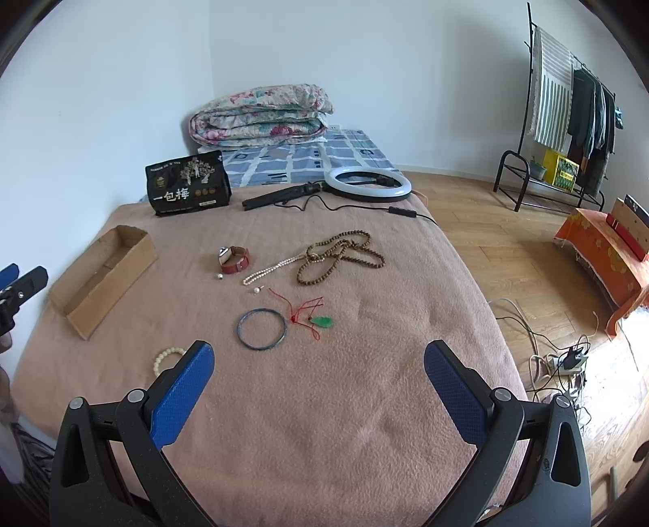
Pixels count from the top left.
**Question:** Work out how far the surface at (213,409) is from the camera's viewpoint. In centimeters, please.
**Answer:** Roughly 23.9 cm from the viewpoint.

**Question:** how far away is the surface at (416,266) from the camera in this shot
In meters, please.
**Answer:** Maybe 0.414 m.

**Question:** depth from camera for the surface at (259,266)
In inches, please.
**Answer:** The camera is 16.8 in from the surface at (259,266).

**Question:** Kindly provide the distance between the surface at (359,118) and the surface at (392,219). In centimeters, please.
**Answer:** That's roughly 130.2 cm.

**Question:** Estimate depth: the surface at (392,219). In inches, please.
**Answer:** That's 21.2 in.

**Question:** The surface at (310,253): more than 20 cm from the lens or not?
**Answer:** Yep

